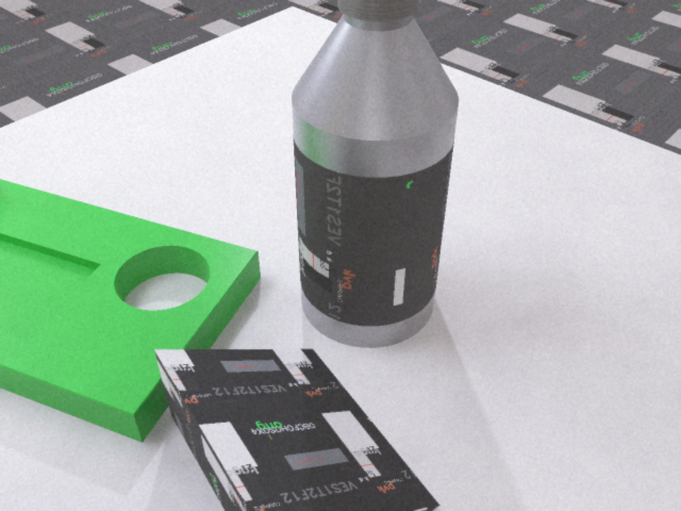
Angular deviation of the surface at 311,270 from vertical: 0 degrees
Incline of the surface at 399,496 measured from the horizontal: 32 degrees
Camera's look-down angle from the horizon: 41 degrees
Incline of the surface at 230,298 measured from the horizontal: 89 degrees
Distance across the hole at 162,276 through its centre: 2 inches
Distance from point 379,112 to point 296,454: 5 inches
